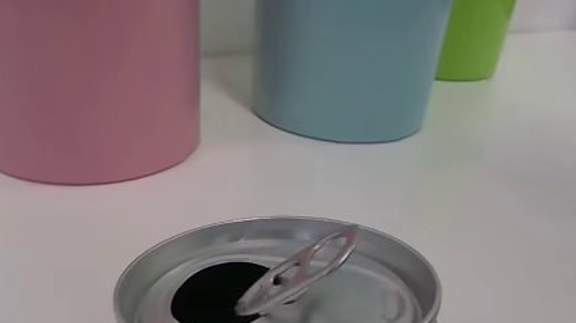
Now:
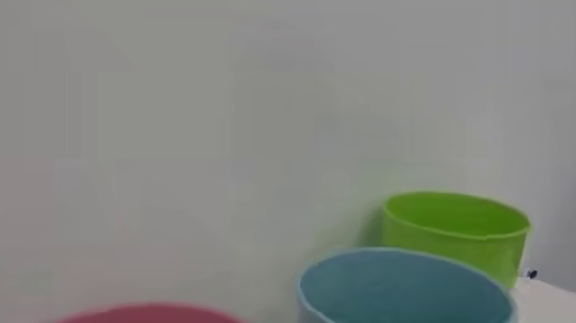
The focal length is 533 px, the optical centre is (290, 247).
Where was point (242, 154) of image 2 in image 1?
out of view
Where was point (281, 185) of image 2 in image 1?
out of view
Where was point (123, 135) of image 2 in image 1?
out of view
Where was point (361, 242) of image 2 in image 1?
out of view
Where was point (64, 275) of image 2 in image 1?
out of view
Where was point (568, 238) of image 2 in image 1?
out of view
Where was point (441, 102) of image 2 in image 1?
out of view
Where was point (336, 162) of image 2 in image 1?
out of view
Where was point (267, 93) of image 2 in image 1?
out of view
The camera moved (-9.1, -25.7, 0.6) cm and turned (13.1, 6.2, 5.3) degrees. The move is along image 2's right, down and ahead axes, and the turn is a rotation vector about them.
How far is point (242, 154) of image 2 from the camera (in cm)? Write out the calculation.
Same point in image 1: out of view, so can't triangulate
Depth by eye ≈ 49.2 cm
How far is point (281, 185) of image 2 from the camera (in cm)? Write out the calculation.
Same point in image 1: out of view, so can't triangulate
Depth by eye ≈ 53.4 cm
